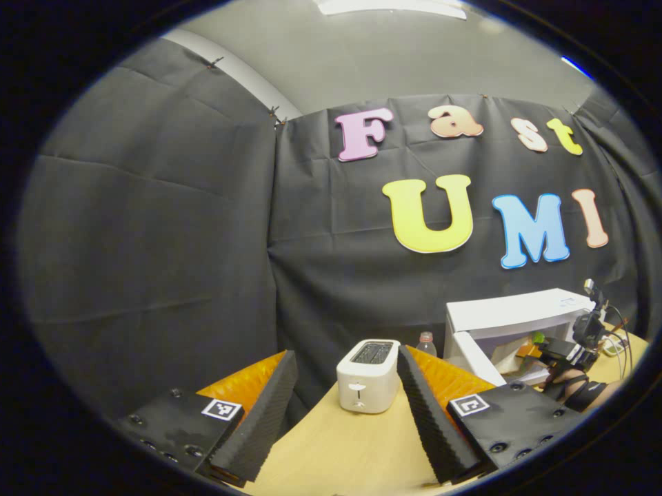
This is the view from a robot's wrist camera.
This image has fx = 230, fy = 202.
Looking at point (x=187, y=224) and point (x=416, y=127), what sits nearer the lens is point (x=187, y=224).
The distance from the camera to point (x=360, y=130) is 37.6 inches.
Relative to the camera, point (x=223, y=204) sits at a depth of 29.3 inches.
